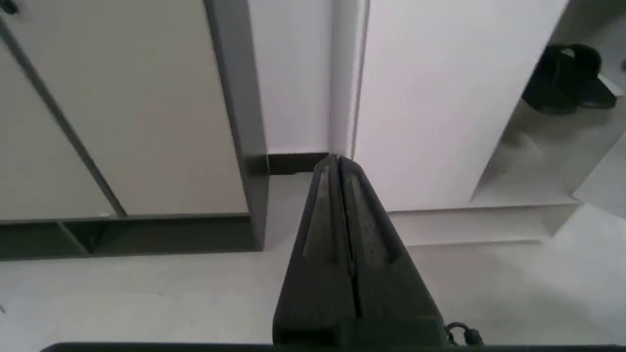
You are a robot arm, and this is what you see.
Where along the depth axis is pixel (x=570, y=316), counting from the camera? No need to be exact.
It's roughly 55 centimetres from the lens.
Find the depth of pixel (x=37, y=118). No need to be exact.
Somewhere near 41 centimetres.
What's the distance from my viewpoint to pixel (x=59, y=284)? No need to be exact.
Close to 58 centimetres.
I'm checking: pixel (x=310, y=72) further than 30 centimetres from the camera? Reply YES or NO.
YES
